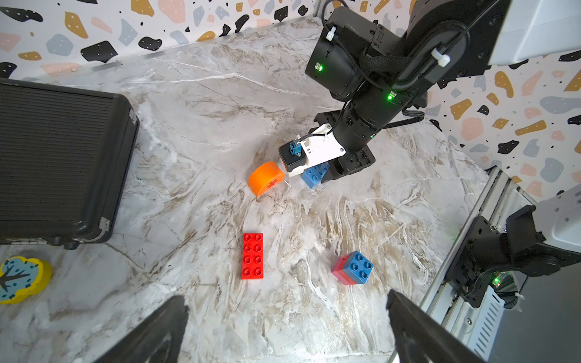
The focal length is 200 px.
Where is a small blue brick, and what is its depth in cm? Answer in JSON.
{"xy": [358, 267], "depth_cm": 29.6}
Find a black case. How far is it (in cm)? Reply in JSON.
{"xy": [67, 130], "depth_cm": 27.5}
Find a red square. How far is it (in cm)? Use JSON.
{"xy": [253, 253], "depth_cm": 31.1}
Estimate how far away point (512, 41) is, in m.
0.160
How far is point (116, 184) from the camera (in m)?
0.292
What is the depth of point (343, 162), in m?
0.304
